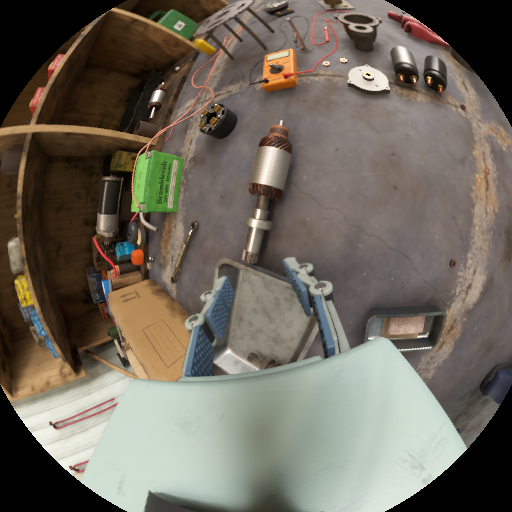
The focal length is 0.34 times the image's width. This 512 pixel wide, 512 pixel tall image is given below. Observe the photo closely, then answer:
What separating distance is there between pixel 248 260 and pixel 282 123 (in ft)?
0.752

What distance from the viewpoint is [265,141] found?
0.211 meters

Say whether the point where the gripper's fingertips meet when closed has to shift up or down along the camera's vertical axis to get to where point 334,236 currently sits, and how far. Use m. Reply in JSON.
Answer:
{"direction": "up", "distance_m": 0.058}

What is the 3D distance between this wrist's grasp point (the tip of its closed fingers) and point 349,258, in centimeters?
15.0

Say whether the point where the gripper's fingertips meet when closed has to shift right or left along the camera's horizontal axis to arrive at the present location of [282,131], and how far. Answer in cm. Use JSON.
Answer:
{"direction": "right", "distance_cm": 3.7}

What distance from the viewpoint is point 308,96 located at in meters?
0.204

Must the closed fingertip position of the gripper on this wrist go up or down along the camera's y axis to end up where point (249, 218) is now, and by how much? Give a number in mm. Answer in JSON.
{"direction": "up", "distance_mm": 84}

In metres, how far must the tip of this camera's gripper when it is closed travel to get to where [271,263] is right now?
0.130

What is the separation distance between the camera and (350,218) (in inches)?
8.60

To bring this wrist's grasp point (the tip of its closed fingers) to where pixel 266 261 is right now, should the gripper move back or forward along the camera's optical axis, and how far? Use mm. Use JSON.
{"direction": "forward", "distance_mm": 131}

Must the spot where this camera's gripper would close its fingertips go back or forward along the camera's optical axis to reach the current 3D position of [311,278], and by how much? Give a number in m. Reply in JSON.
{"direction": "back", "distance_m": 0.033}

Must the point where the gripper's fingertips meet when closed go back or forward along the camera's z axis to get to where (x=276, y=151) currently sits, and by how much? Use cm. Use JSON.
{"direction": "forward", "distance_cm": 4.1}

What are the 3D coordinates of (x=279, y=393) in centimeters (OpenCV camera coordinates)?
(0.6, 3.4, 3.2)

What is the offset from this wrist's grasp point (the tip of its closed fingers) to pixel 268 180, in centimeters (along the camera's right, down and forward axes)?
(1.5, -13.3, 5.4)

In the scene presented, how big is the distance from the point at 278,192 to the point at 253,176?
4.3 cm

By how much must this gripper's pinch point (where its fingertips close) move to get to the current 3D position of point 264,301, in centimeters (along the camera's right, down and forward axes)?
(1.3, 5.4, 14.2)

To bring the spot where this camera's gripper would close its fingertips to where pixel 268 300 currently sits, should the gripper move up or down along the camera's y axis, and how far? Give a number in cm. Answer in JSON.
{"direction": "down", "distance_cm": 5.1}

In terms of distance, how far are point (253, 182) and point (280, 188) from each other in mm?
40

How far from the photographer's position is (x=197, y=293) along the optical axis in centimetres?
41.2

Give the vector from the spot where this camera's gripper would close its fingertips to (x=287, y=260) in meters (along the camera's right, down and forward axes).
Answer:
(0.029, -0.025, 0.004)
